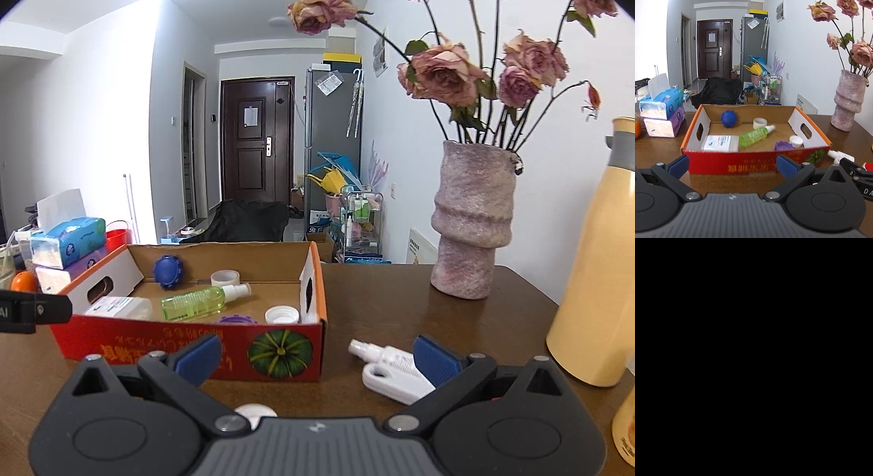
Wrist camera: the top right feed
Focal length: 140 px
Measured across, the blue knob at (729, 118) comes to 54 mm.
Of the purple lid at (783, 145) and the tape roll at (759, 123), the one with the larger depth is the tape roll.
